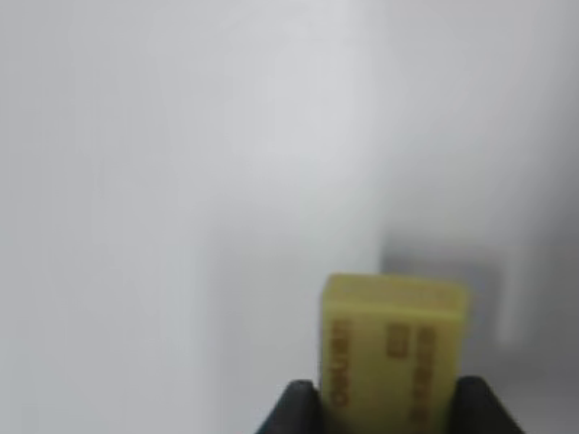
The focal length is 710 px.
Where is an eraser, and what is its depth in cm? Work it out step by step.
Location: (390, 378)
Edges: (319, 376), (453, 390)
Size in the image = sqrt((453 - 319)**2 + (390 - 376)**2) = 135 px
Physical size ~ 2.0 cm
Distance from the camera = focal length * physical size / size in the image = 710 * 2.0 / 135 = 10.5 cm
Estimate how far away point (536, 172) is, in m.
0.12
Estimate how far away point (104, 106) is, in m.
0.12
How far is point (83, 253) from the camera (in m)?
0.13
